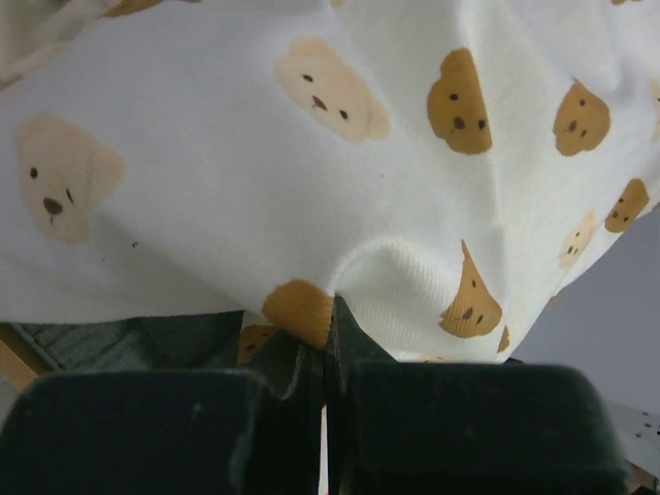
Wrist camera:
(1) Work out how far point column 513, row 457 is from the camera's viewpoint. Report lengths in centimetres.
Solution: 3.0 centimetres.
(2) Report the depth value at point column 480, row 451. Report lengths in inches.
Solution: 1.2 inches.
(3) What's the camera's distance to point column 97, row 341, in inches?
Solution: 9.5 inches.
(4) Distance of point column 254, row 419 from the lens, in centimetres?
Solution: 3.3 centimetres.
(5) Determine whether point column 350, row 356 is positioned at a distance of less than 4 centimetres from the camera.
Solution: No.
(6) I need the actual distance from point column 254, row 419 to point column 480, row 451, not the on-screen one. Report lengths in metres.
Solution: 0.018 metres.
